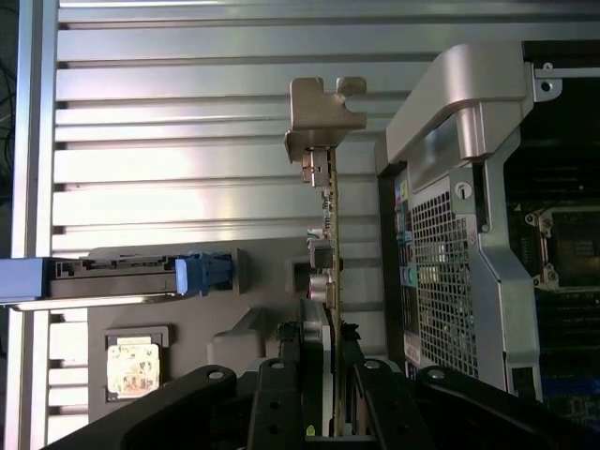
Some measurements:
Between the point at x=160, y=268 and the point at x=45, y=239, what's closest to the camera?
the point at x=160, y=268

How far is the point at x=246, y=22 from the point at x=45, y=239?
about 0.280 m

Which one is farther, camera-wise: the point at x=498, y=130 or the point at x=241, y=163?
the point at x=241, y=163

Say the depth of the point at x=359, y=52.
about 0.359 m

